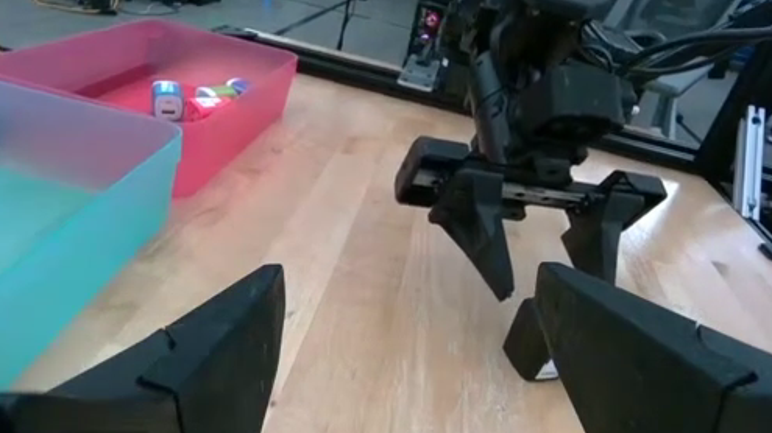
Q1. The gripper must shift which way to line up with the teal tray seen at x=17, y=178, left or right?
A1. left

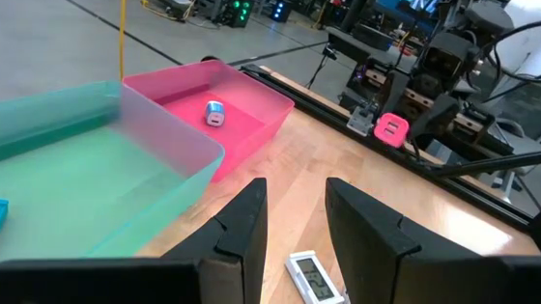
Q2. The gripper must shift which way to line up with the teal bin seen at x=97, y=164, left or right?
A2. left

